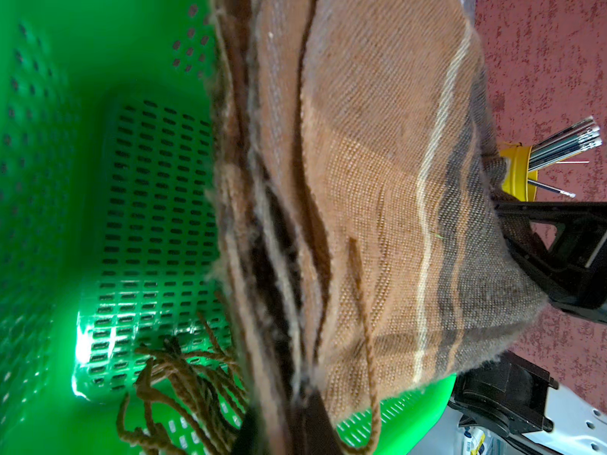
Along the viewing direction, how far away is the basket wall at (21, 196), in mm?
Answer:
Approximately 87mm.
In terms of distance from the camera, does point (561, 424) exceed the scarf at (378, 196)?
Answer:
Yes
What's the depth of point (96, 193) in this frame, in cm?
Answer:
I'd say 14.1cm.
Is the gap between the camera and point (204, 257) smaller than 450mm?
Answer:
Yes
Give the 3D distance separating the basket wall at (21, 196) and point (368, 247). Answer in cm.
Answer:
That's roughly 13.9cm.
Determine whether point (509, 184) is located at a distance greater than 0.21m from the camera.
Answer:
Yes
